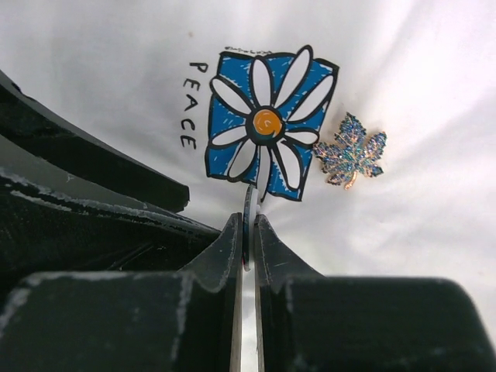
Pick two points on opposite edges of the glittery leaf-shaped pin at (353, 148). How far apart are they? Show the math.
Actual span ≈ 3.7 cm
Edge pixels: (321, 163), (384, 134)
Span in pixels = √((384 - 321)² + (163 - 134)²) = 69 px
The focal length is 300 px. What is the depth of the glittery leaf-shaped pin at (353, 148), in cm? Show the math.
Depth = focal length × actual span / span in pixels = 300 × 3.7 / 69 = 16.1 cm
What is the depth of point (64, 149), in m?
0.114
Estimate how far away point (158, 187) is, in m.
0.143
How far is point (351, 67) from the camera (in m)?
0.161
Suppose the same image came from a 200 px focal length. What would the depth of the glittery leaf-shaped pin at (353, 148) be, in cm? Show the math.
Depth = focal length × actual span / span in pixels = 200 × 3.7 / 69 = 10.7 cm
